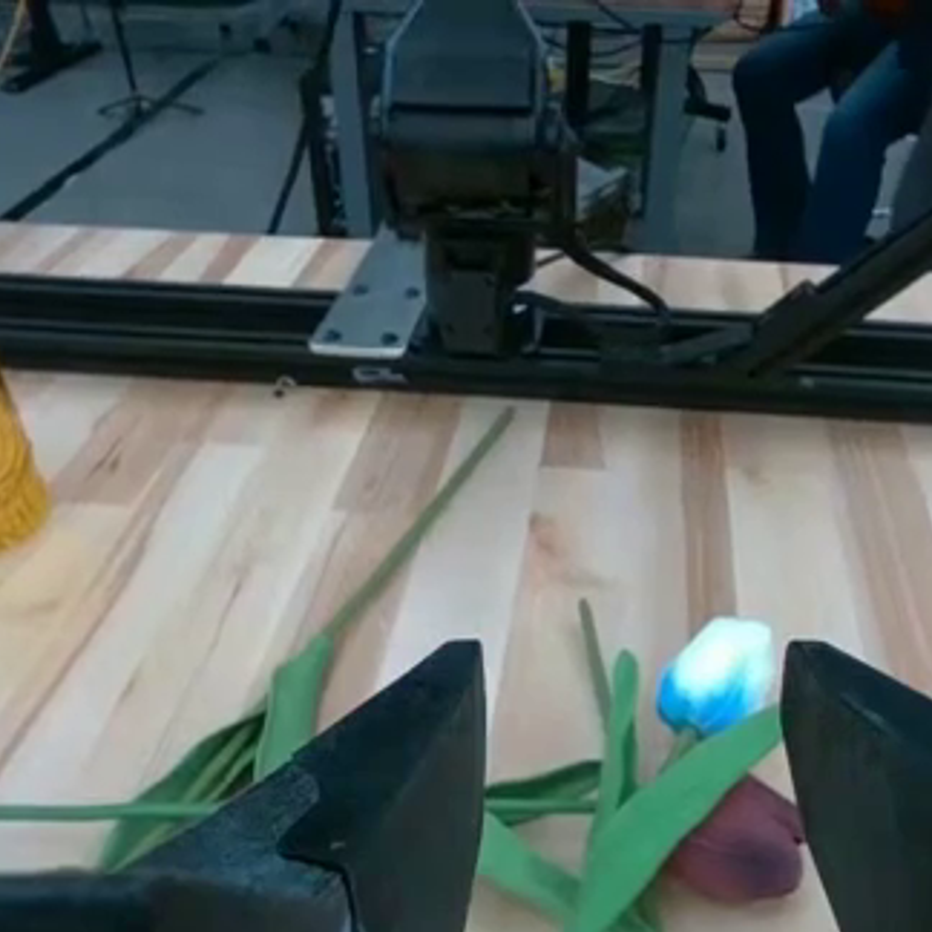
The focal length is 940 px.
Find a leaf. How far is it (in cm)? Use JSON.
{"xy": [513, 864], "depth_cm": 26.2}
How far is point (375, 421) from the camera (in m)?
0.465
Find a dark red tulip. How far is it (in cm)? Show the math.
Location: (734, 861)
Endpoints: (708, 817), (788, 892)
Apparent span = √((788 − 708)² + (892 − 817)²) = 110 px
Physical span ≈ 3.0 cm
Depth = focal length × physical span ÷ apparent span = 940 × 3.0 ÷ 110 = 25.6 cm
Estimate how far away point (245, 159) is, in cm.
325.1
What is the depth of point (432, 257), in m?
0.451
